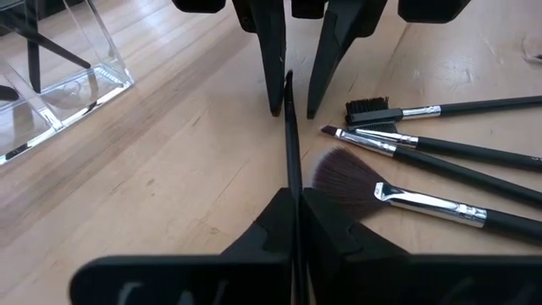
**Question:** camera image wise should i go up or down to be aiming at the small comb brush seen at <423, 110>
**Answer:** Up.

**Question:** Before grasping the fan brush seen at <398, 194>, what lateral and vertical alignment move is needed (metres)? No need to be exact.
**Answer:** Right by 0.04 m, then up by 0.00 m.

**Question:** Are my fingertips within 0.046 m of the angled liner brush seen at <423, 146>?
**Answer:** No.

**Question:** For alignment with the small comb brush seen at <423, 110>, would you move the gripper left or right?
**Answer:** Right.

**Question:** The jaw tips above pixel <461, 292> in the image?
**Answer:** Yes.

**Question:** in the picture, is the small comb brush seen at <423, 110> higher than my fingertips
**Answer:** Yes.

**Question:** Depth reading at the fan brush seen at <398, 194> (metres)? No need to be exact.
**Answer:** 0.12 m.

